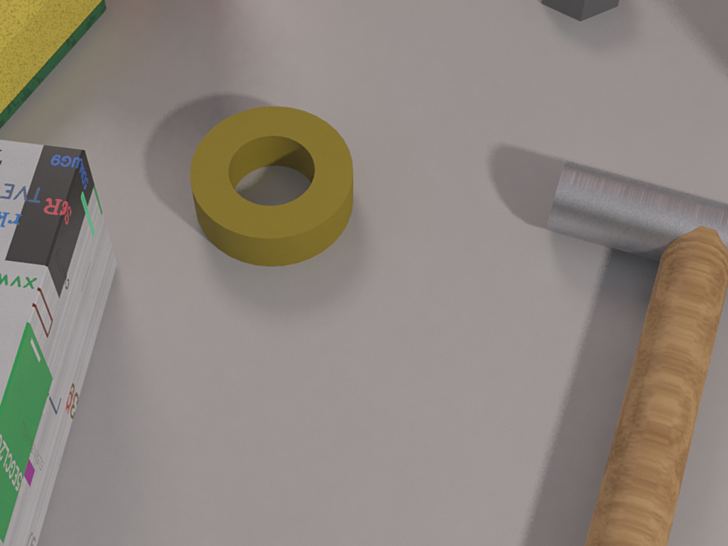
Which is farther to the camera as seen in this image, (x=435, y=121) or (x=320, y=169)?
(x=435, y=121)

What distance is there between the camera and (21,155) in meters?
0.435

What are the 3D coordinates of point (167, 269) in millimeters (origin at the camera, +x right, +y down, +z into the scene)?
(-73, -1, 497)

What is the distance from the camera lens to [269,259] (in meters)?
0.494

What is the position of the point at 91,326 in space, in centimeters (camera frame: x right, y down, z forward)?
(-9.6, 1.9, 47.3)

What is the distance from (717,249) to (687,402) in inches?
2.43

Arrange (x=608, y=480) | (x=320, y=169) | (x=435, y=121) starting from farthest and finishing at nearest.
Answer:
(x=435, y=121) > (x=320, y=169) > (x=608, y=480)

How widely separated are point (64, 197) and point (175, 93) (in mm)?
126

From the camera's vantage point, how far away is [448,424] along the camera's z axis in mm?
465

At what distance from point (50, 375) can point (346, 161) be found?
0.138 metres

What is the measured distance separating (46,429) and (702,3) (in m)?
0.324

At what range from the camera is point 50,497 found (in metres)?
0.448

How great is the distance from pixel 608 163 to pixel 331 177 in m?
0.111

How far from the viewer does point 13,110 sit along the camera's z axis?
20.97 inches

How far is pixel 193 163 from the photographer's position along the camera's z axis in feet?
1.638

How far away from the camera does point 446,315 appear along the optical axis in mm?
488

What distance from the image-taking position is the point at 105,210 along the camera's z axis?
1.676ft

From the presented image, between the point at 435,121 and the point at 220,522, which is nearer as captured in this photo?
the point at 220,522

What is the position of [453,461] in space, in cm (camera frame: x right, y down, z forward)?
(3.0, 6.4, 45.8)

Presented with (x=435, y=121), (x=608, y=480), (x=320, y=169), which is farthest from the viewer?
(x=435, y=121)

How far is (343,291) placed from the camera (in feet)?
1.617

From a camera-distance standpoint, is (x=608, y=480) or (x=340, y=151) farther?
(x=340, y=151)

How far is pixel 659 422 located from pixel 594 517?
0.038 metres
